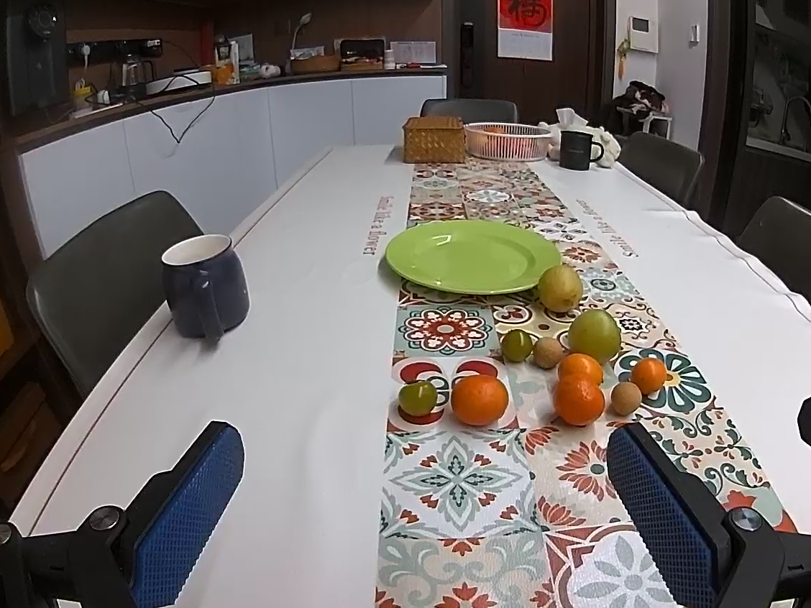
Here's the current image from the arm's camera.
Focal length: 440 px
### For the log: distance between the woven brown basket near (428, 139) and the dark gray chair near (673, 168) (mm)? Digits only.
621

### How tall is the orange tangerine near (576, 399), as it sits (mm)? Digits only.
36

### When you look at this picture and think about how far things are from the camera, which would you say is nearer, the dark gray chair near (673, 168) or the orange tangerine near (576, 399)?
orange tangerine

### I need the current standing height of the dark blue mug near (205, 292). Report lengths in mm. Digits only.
85

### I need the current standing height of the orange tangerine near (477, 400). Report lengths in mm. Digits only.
35

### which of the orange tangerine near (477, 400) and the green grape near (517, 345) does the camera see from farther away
green grape

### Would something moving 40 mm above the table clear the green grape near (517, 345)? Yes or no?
Yes

